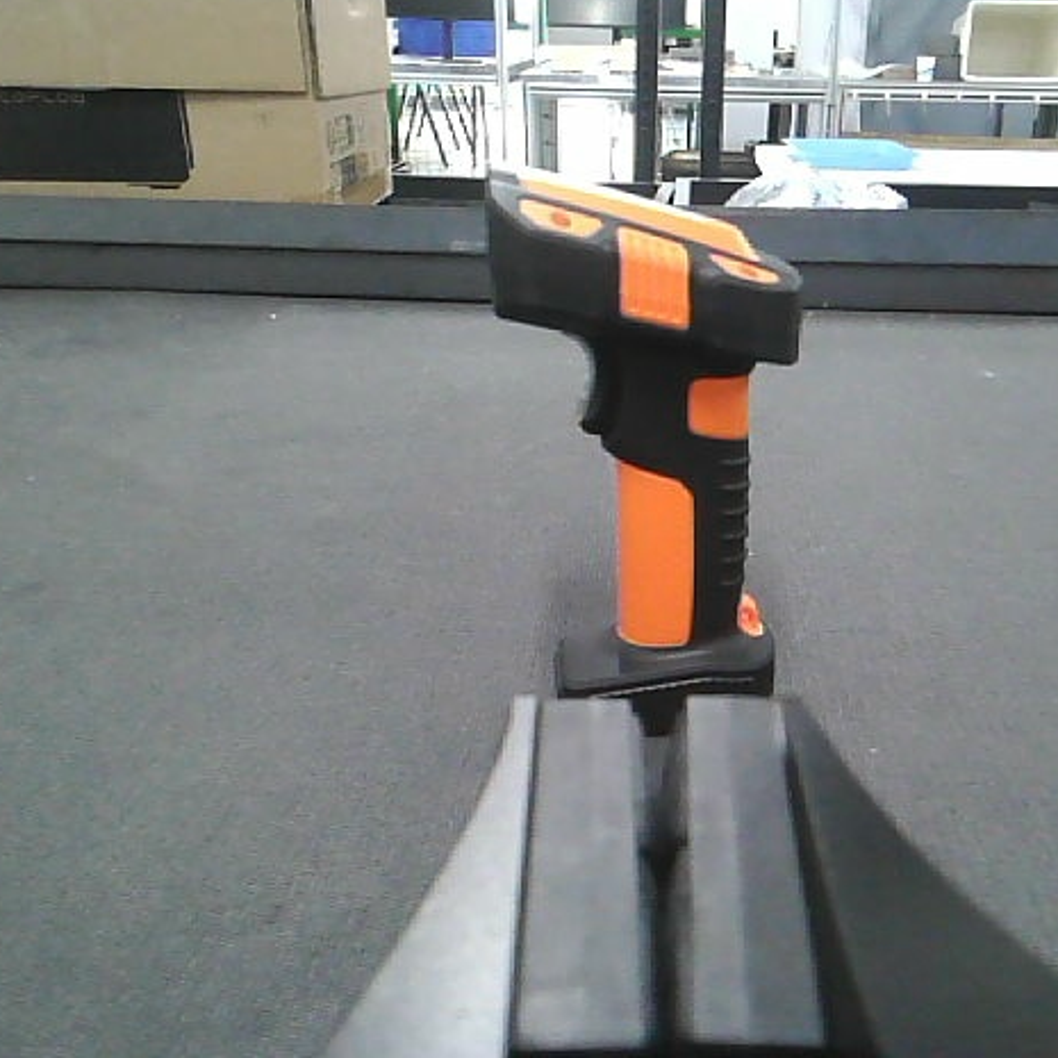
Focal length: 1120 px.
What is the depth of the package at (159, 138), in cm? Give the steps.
Real size ≈ 8.7 cm
Endpoints: (159, 197), (160, 93)
Size in the image = sqrt((160 - 159)^2 + (197 - 93)^2) = 104 px
Distance = focal length * real size / size in the image = 1120 * 8.7 / 104 = 93.7 cm
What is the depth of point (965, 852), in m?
0.34
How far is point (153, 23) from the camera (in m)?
0.92
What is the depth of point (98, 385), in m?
0.74
